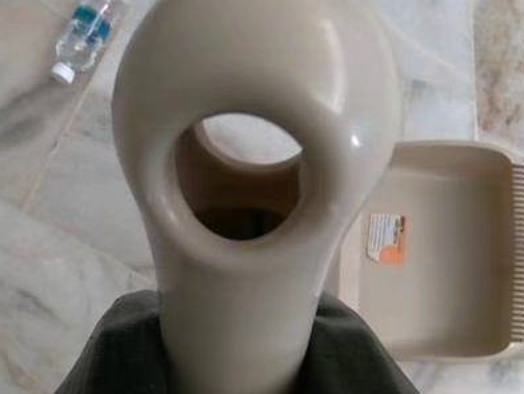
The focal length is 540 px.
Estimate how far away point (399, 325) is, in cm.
64.8
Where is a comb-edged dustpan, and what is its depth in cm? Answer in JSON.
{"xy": [440, 271], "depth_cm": 65.7}
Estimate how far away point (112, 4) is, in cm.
71.6
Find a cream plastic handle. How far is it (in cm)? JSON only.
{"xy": [275, 40], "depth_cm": 6.1}
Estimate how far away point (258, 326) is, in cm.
6.3
